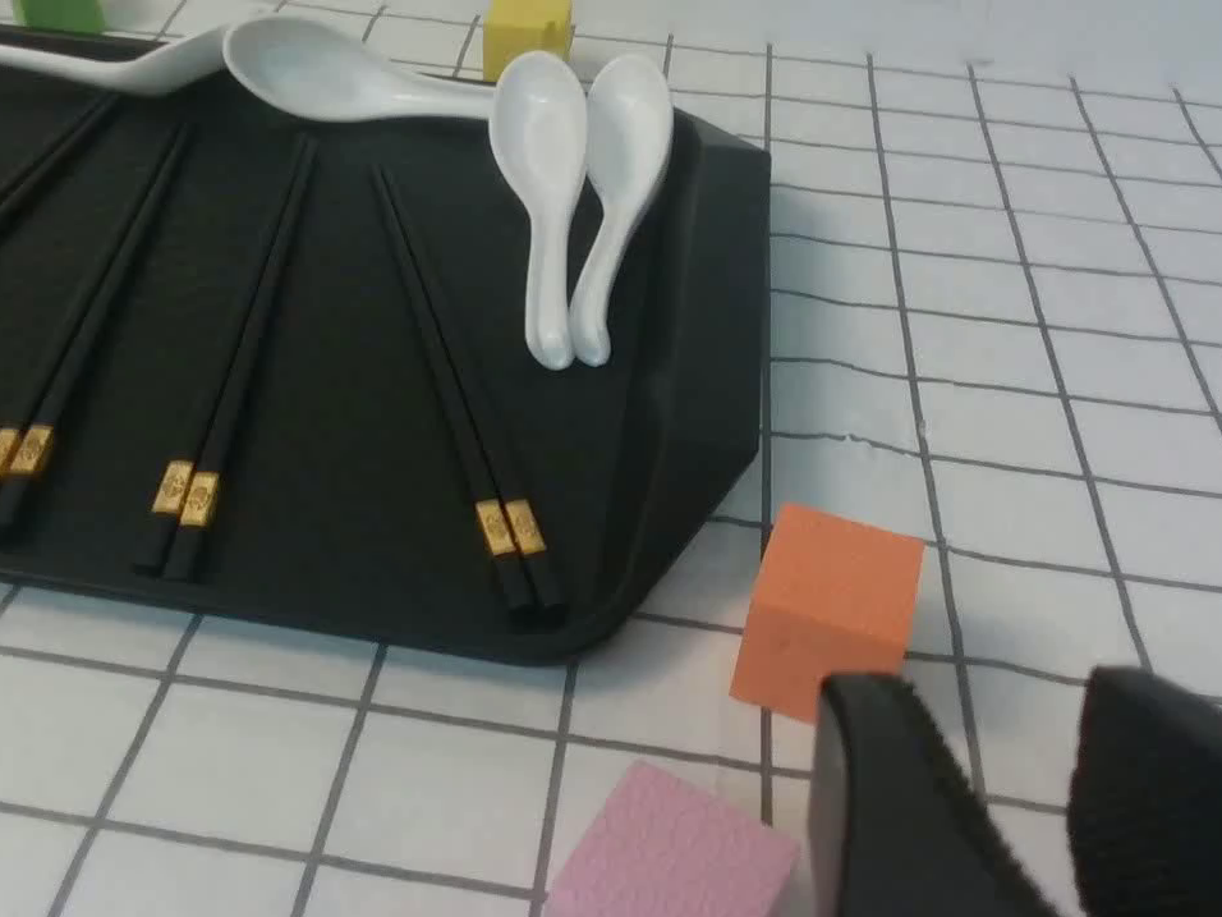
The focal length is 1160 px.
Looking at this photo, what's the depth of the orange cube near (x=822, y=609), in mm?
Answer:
Close to 263 mm.
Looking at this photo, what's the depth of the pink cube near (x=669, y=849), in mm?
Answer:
Close to 235 mm.
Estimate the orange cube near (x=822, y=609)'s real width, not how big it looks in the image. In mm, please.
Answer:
Roughly 35 mm.
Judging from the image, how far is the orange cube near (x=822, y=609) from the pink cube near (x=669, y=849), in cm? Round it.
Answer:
roughly 7 cm
